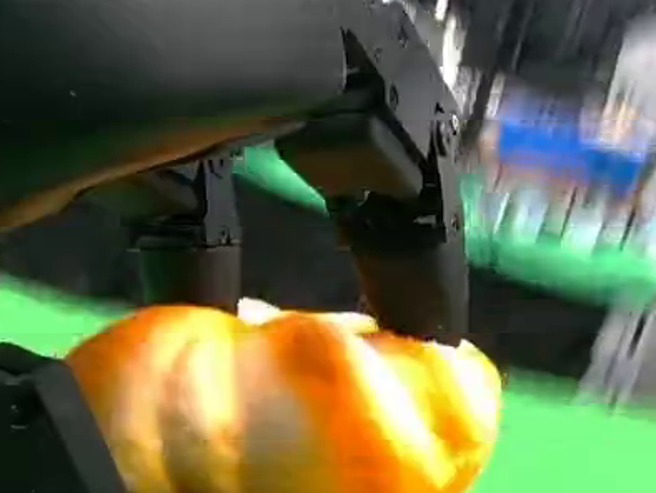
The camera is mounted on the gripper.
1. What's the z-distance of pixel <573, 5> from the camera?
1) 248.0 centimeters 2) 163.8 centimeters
1) 248.0 centimeters
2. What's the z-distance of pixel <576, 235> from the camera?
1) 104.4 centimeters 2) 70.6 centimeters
1) 104.4 centimeters
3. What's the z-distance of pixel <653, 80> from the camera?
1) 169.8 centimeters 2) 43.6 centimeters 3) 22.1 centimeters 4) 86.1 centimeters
1) 169.8 centimeters
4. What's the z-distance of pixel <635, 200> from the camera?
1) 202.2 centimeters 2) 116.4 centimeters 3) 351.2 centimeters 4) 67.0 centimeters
2) 116.4 centimeters
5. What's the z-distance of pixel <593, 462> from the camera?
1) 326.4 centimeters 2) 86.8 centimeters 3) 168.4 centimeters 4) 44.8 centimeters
4) 44.8 centimeters
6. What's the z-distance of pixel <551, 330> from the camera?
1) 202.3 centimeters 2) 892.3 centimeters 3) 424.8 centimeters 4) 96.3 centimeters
4) 96.3 centimeters
